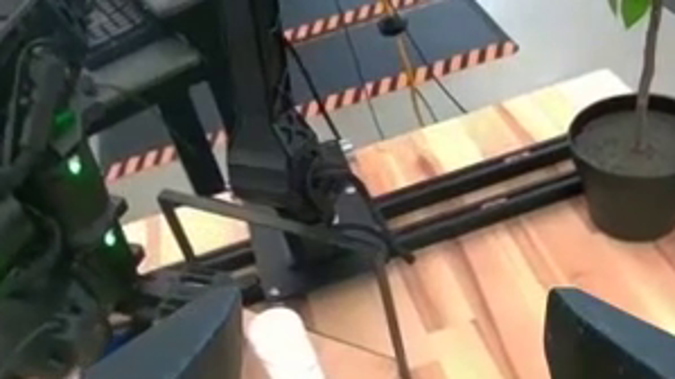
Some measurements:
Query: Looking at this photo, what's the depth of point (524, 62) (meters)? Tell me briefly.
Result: Roughly 2.510 metres.
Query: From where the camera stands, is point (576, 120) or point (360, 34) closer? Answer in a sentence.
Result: Point (576, 120) is nearer the lens.
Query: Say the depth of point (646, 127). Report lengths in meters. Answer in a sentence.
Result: It's about 0.666 metres away.
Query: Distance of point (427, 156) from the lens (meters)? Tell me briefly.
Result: Depth: 0.841 metres.
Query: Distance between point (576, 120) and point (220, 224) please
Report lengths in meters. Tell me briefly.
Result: Around 0.396 metres.
